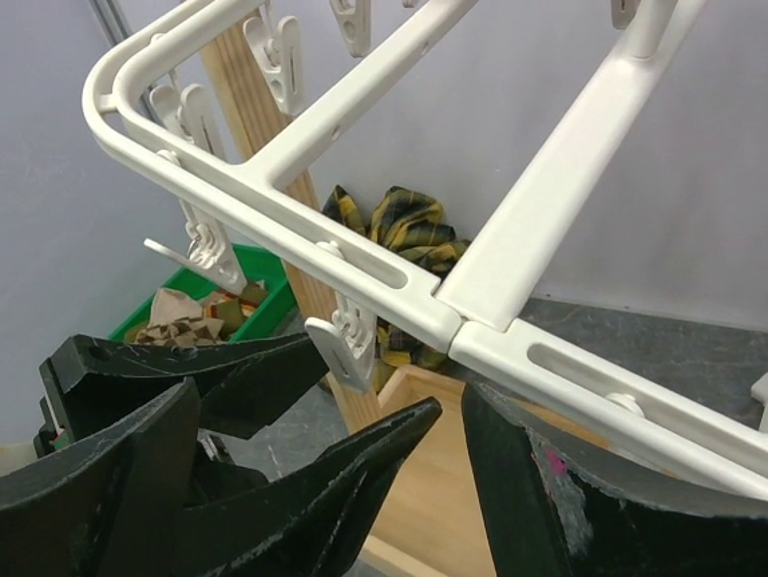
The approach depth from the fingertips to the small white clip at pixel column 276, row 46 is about 21cm.
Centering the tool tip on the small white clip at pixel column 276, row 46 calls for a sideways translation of 3cm left.
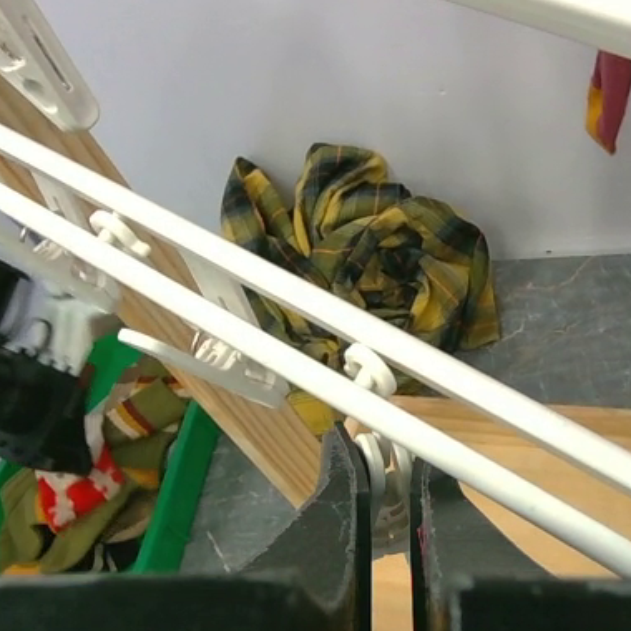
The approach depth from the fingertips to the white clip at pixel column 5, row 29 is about 11cm.
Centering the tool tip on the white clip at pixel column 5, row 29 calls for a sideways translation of 11cm left.
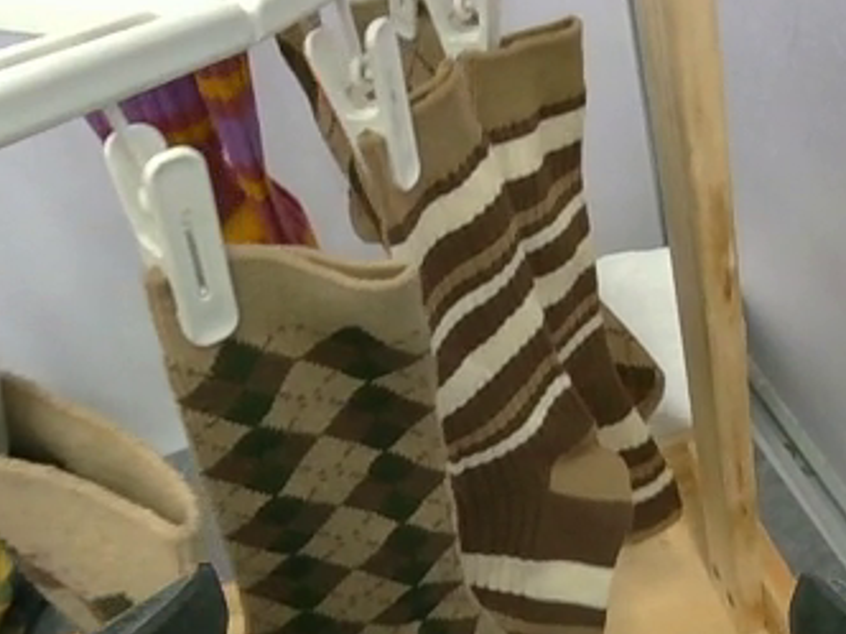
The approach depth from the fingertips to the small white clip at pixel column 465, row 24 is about 31cm.
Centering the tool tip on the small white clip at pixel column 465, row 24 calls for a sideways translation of 2cm left.
